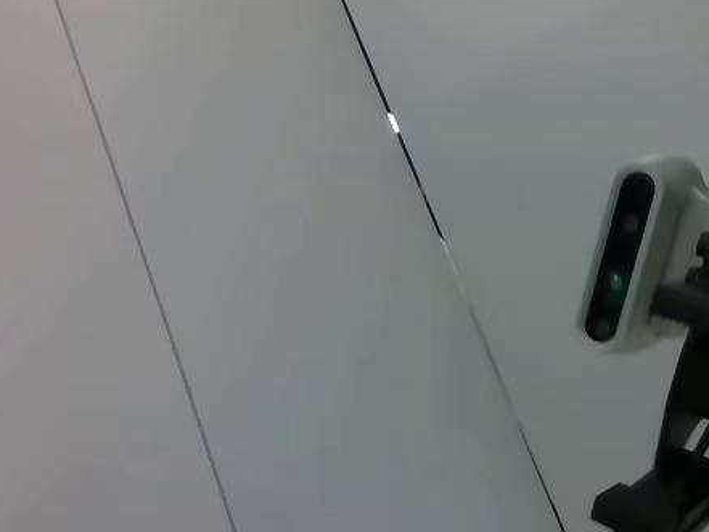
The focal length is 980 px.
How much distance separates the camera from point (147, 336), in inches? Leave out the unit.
23.8
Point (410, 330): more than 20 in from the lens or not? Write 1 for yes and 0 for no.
1
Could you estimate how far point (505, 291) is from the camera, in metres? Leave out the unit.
0.901
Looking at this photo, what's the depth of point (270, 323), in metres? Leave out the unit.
0.702
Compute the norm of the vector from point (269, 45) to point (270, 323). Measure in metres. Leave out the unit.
0.278
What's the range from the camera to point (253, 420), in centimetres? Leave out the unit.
64.6
